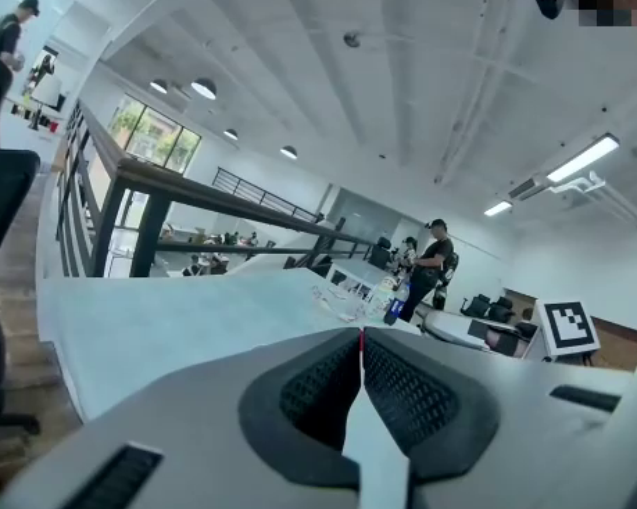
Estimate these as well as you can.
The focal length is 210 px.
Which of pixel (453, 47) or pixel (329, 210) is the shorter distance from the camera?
Pixel (453, 47).
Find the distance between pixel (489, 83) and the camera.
1.60 m.
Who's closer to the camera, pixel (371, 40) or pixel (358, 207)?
Pixel (371, 40).
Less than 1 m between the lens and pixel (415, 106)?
No.
